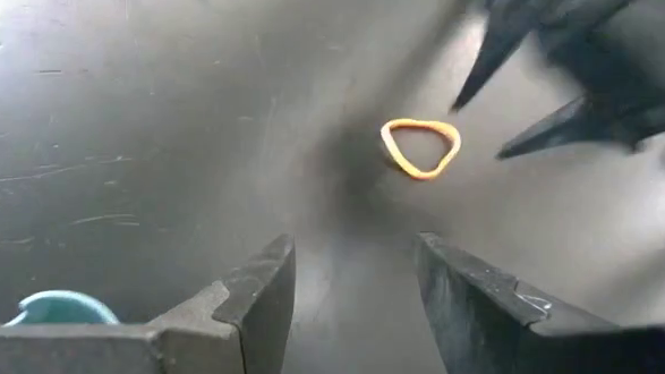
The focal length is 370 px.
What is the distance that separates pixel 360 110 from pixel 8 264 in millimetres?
244

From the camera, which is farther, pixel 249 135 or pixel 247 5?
pixel 247 5

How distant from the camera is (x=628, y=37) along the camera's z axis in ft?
0.409

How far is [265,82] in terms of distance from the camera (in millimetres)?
274

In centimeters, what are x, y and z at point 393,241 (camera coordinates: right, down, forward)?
(4.4, 4.0, 26.6)

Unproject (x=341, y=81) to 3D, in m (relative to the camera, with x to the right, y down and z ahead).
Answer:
(0.007, -0.085, 0.296)

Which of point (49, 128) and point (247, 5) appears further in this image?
point (247, 5)

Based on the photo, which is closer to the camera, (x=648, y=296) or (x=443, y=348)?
(x=443, y=348)

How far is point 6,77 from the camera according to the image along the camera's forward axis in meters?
0.218

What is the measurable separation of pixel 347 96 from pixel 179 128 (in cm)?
12.9

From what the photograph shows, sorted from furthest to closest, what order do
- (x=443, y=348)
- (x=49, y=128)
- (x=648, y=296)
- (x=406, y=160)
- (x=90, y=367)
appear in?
1. (x=648, y=296)
2. (x=406, y=160)
3. (x=49, y=128)
4. (x=443, y=348)
5. (x=90, y=367)

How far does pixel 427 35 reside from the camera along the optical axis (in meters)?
0.344

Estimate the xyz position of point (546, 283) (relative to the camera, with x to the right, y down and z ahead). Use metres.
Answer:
(0.172, 0.078, 0.297)

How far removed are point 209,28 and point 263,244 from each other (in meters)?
0.168

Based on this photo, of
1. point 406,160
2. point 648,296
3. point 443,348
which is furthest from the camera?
point 648,296

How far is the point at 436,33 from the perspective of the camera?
1.143 feet

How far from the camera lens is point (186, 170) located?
0.772 ft

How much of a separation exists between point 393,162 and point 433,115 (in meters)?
0.064

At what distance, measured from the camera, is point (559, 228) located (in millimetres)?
319

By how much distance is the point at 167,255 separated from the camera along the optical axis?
0.710ft

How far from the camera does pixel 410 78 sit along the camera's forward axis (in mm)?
320

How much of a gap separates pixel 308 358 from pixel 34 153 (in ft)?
0.671

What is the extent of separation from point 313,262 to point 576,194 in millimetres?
258
